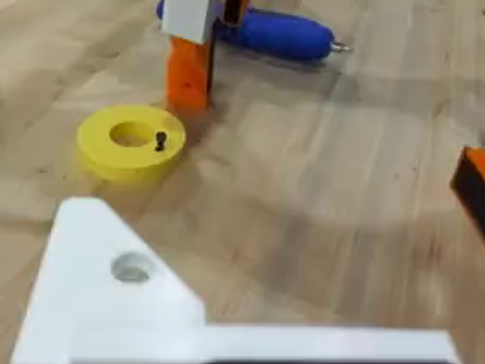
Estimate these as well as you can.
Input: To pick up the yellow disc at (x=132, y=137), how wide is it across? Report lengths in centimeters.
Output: Somewhere near 8.7 centimeters.
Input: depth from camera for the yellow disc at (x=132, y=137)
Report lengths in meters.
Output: Around 0.469 meters.
